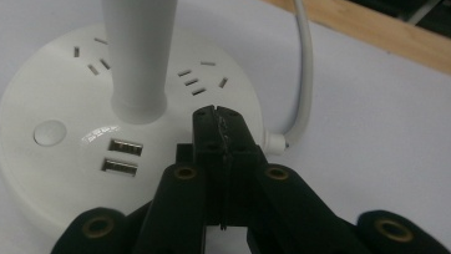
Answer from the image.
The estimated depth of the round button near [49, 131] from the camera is 11 centimeters.
